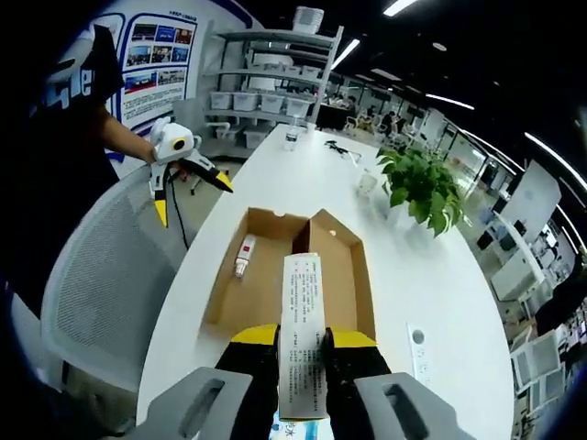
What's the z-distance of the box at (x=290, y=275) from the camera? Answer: 0.133 m
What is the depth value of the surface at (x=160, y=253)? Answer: 0.359 m
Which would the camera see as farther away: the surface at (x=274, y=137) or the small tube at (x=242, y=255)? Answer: the surface at (x=274, y=137)
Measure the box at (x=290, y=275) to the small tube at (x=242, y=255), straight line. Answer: 0.309 m
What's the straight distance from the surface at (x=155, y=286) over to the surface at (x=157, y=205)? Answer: 0.185 m
